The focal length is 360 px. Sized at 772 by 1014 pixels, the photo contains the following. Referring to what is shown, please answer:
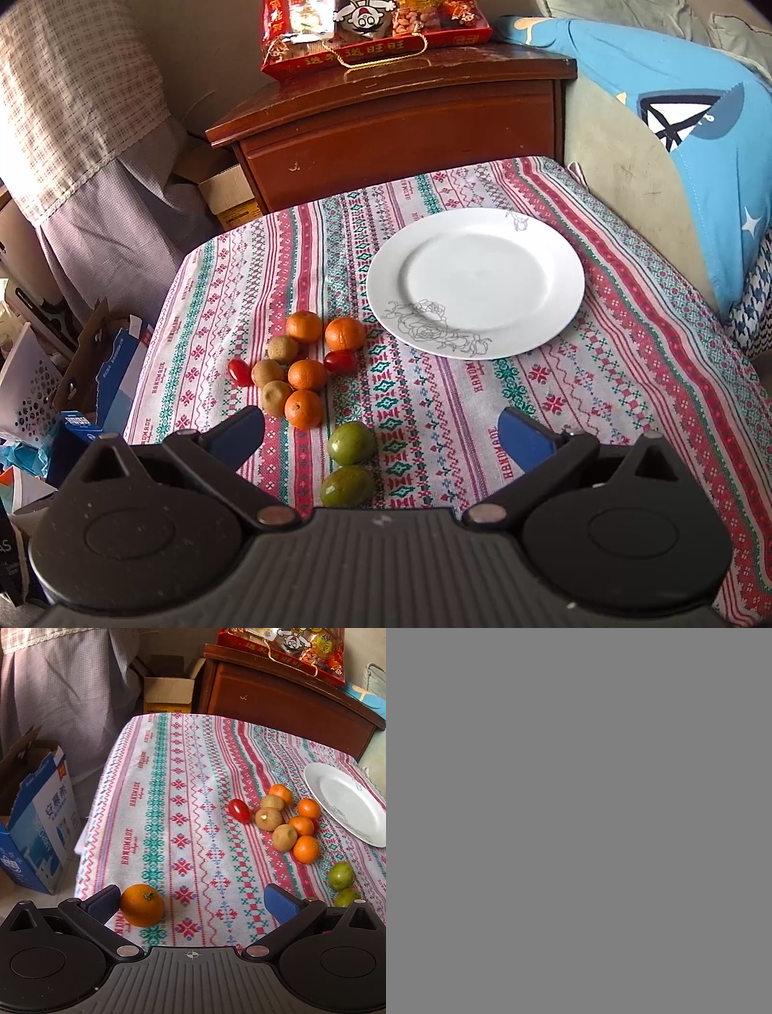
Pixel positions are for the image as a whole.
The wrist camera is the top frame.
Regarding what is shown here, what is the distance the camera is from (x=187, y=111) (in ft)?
2.223

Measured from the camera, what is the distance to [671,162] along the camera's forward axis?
0.230 m

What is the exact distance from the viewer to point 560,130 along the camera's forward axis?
1.370 feet

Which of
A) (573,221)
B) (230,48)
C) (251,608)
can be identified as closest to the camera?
(251,608)

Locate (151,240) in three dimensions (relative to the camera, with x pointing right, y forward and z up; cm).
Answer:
(-41.0, 53.3, 15.1)

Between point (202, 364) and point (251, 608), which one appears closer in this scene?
point (251, 608)

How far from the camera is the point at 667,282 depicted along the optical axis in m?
0.259

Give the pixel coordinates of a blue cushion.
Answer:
(699, 121)

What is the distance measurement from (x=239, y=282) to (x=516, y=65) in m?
0.442

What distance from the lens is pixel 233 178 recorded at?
0.565 metres

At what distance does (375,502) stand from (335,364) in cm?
11.7

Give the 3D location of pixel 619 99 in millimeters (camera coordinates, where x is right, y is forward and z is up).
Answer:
(258, 268, 244)

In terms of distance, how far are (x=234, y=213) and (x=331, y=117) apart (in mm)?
318

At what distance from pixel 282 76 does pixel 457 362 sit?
60.0cm

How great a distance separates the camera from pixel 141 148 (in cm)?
46.5

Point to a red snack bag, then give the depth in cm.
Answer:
[366,34], 45.4 cm

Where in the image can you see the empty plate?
(476,282)

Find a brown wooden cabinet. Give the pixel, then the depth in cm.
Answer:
(400, 126), 41.1 cm

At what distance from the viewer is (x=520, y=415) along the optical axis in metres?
0.117

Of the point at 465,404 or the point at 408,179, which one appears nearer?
the point at 465,404

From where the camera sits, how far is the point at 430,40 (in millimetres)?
454
